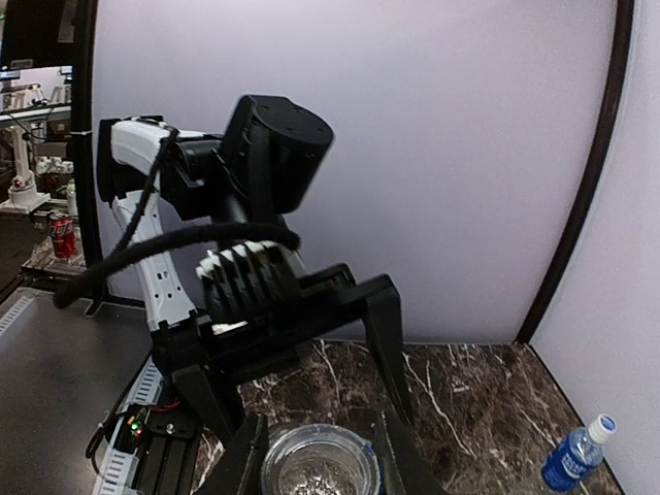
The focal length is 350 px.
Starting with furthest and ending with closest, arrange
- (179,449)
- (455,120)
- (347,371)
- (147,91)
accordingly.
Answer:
(347,371) > (455,120) > (147,91) > (179,449)

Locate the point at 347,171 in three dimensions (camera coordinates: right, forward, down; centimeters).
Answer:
(4.5, 59.1, -13.0)

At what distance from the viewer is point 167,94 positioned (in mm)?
506

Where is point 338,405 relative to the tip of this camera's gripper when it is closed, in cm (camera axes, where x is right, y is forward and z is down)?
(3.0, 44.6, 20.5)

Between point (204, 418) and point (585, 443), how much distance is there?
42.2cm

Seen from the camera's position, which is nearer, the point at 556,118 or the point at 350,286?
the point at 350,286

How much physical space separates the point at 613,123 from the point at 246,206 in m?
0.774

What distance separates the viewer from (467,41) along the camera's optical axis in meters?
0.496

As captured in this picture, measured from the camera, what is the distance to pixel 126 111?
0.510 metres

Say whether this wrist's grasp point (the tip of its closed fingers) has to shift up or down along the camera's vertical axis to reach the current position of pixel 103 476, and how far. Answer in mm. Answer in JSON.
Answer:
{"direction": "down", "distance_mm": 251}

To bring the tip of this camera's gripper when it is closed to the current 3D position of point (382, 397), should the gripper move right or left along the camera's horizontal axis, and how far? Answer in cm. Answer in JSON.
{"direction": "right", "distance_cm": 10.6}

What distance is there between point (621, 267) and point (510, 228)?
256 mm

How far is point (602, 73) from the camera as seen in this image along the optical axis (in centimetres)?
51.9

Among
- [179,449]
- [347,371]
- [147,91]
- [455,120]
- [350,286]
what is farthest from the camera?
[347,371]

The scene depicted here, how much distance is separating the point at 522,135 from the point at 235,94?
52.6cm

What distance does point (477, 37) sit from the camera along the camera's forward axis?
49.3 centimetres

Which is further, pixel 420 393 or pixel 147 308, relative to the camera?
pixel 420 393

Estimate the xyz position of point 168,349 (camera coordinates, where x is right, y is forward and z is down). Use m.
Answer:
(-0.196, 0.415, 0.130)

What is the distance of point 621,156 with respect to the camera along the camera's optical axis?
0.528 meters

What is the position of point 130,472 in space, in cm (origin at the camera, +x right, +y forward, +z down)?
(-25.3, 35.8, 29.8)

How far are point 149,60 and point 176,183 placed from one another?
0.368 meters

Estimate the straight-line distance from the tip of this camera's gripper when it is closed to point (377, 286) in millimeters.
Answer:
105

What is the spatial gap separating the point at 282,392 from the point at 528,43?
0.761 metres

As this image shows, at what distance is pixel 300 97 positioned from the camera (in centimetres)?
52.9

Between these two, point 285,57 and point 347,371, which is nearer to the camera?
point 285,57

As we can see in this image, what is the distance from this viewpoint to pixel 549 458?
33.6cm

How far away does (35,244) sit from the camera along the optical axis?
2.391 feet
